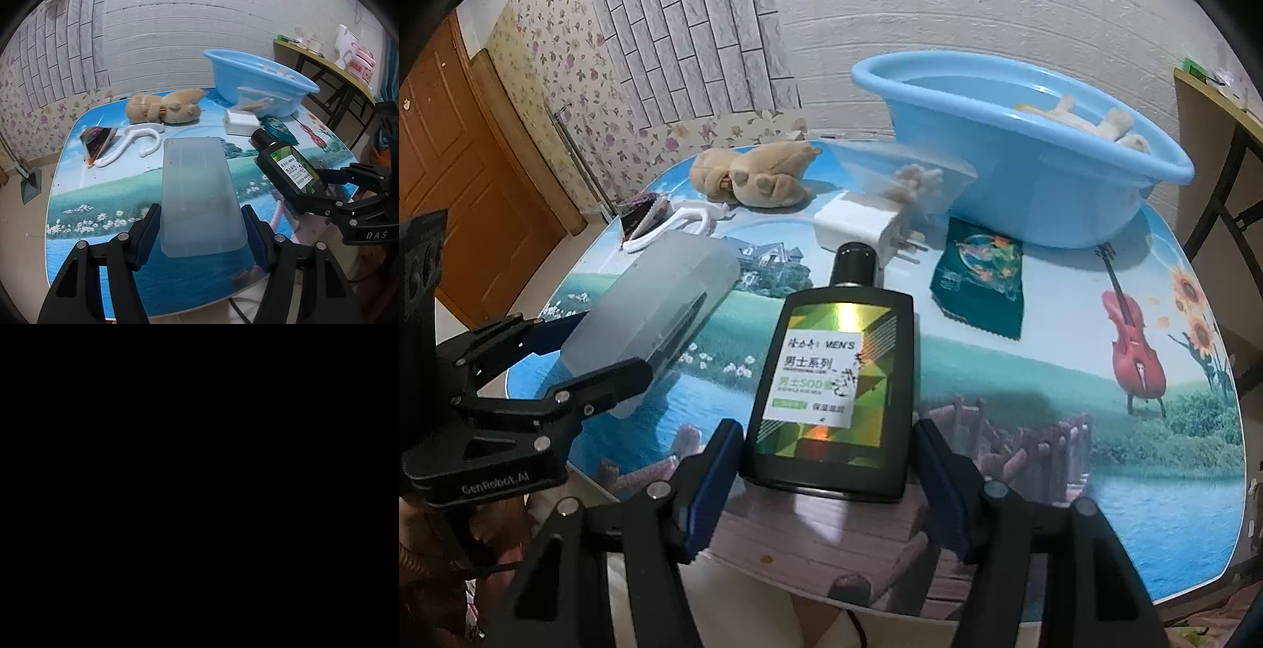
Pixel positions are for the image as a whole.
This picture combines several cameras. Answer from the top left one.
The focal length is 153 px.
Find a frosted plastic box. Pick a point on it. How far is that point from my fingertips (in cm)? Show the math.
Where the fingertips would meet: pixel (199, 206), depth: about 13.1 cm
Frosted plastic box: pixel (199, 194), depth: about 11.3 cm
Forward = object depth - fingertip depth = 11.3 - 13.1 = -1.8 cm
Right of the fingertips: about 0.0 cm
Down from the fingertips: about -1.4 cm
Straight-line distance = sqrt(forward^2 + right^2 + down^2) = sqrt((-1.8)^2 + 0.0^2 + (-1.4)^2) = 2.3 cm
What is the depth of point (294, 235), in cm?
12.3
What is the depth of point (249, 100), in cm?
18.9
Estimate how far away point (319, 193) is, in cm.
12.6
